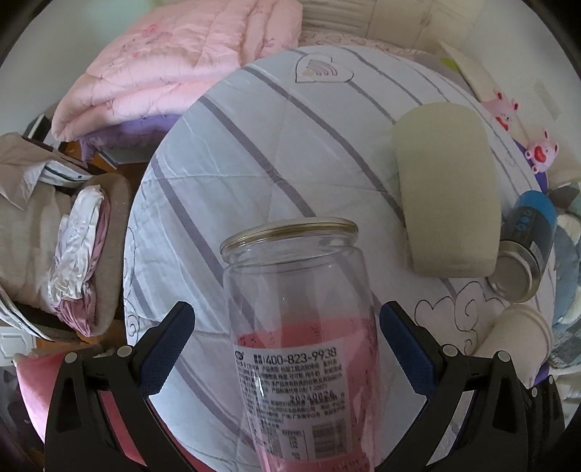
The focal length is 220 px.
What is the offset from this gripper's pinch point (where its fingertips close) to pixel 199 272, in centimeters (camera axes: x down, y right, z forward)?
(-1.4, -5.4, 0.2)

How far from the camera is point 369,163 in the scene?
0.155 meters

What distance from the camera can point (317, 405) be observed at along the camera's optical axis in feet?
0.200

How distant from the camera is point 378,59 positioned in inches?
7.72

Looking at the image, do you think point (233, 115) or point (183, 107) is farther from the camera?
point (183, 107)

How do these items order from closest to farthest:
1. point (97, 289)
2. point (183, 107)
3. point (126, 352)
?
point (126, 352), point (97, 289), point (183, 107)

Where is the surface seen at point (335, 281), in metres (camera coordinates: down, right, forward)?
(0.015, 0.018, 0.078)

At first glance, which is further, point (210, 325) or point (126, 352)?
point (210, 325)

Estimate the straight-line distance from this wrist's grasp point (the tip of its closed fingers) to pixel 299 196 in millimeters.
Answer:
66

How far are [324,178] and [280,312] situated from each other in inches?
4.19

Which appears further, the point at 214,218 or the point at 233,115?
the point at 233,115

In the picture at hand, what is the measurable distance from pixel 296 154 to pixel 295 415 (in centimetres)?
15.5

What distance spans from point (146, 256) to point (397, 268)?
0.570ft

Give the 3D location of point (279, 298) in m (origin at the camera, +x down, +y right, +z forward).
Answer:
(0.020, -0.002, 0.075)

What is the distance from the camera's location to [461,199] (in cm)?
9.1

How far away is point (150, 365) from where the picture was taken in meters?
0.062

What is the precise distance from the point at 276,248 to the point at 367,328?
0.047 meters

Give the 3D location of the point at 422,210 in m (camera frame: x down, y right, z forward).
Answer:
(-0.017, 0.079, 0.111)

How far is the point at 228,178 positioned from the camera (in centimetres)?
14.9

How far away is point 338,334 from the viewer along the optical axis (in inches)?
2.73

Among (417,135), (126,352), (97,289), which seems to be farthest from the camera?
(97,289)

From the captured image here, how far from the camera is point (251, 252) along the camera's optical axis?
8.3 cm

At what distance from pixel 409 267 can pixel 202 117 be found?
0.203 metres

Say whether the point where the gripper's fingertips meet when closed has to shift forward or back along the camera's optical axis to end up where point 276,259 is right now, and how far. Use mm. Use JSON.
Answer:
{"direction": "back", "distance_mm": 51}

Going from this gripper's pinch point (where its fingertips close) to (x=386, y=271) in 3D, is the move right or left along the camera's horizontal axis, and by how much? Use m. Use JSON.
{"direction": "right", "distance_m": 0.068}

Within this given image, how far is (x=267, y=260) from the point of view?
80mm

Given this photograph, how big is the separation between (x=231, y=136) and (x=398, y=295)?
16.8 cm
